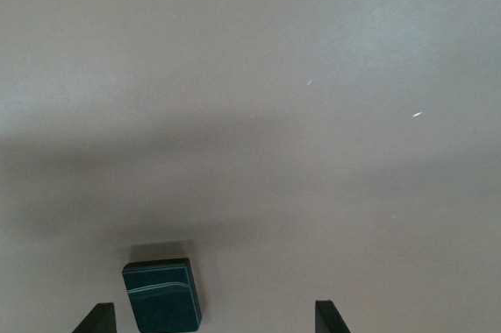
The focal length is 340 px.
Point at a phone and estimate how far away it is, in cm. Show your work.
Position in the image: (162, 296)
Edges: (131, 304), (195, 290)
Apparent size = √((195 − 131)² + (304 − 290)²) = 66 px
Physical size ≈ 7.3 cm
Depth = focal length × physical size ÷ apparent size = 340 × 7.3 ÷ 66 = 37.6 cm
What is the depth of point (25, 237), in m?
0.378
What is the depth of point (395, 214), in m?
0.326
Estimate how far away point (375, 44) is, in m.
0.287
